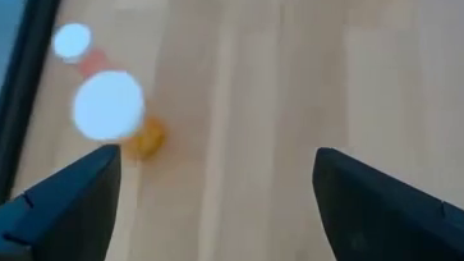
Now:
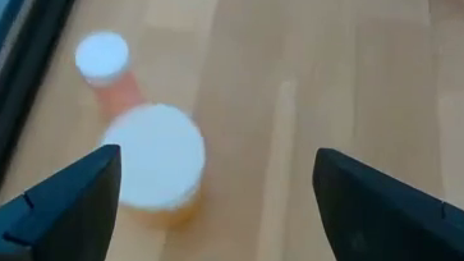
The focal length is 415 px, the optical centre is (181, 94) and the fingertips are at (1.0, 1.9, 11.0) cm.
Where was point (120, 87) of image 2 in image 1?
[91, 61]
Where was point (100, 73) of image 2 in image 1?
[72, 53]
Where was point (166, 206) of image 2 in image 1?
[120, 136]
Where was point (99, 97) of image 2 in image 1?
[79, 70]
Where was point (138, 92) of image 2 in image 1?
[107, 64]
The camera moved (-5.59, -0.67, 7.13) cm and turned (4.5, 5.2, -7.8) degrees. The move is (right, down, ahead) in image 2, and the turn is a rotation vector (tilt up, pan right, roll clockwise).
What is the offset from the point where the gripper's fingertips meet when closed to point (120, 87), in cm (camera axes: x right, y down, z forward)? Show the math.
Match in image 1: (91, 61)
Lens distortion: small
Without the rotation = (91, 61) rotated by (-4.5, -5.2, 7.8) degrees = (54, 78)
Parallax in x = 54 - 120 = -66 px
Pixels from centre = 54 - 181 = -127 px
Depth = (focal length × move right - pixels from centre × move ahead) / parallax = (415 × (-5.59) - (-127) × 7.13) / (-66) = (-2319.85 - (-905.51)) / (-66) = -1414.34 / (-66) = 21.4 cm
Right of the camera = (x - centre x) × depth / focal length = (120 - 181) × 21.4 / 415 = -3.1 cm
Down from the camera = (y - centre y) × depth / focal length = (87 - 94) × 21.4 / 415 = -0.4 cm
Offset = (right, down, depth) - fingertips = (-3.1, -0.4, 21.4) - (1.0, 1.9, 11.0) = (-4.1, -2.3, 10.4) cm
Between the fingers? no
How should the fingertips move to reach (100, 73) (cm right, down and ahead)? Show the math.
Match in image 1: (72, 53)
Lens distortion: small
Without the rotation = (72, 53) rotated by (-4.5, -5.2, 7.8) degrees = (36, 68)
Parallax in x = 36 - 100 = -64 px
Pixels from centre = 36 - 181 = -145 px
Depth = (focal length × move right - pixels from centre × move ahead) / parallax = (415 × (-5.59) - (-145) × 7.13) / (-64) = (-2319.85 - (-1033.85)) / (-64) = -1286 / (-64) = 20.1 cm
Right of the camera = (x - centre x) × depth / focal length = (100 - 181) × 20.1 / 415 = -3.9 cm
Down from the camera = (y - centre y) × depth / focal length = (73 - 94) × 20.1 / 415 = -1.0 cm
Offset = (right, down, depth) - fingertips = (-3.9, -1.0, 20.1) - (1.0, 1.9, 11.0) = (-4.9, -2.9, 9.1) cm
Between the fingers? no
